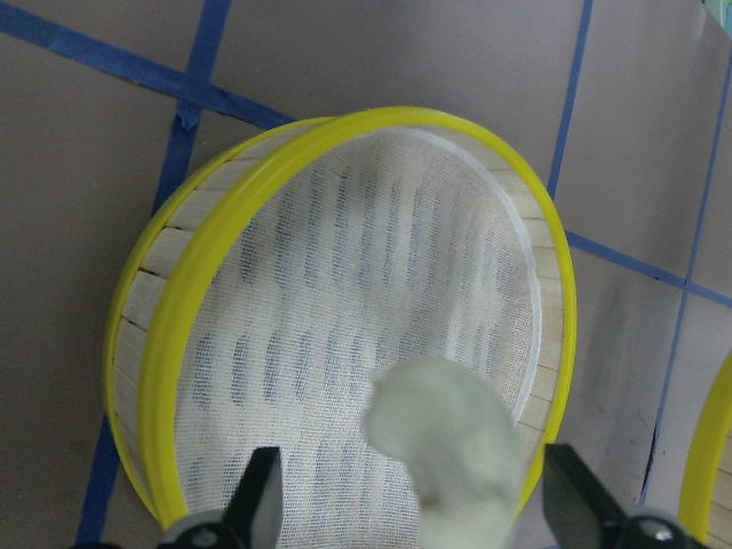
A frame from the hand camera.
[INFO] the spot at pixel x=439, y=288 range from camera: 11.0 inches
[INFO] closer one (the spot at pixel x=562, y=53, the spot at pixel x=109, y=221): The spot at pixel x=109, y=221
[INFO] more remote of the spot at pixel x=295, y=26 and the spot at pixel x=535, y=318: The spot at pixel x=535, y=318
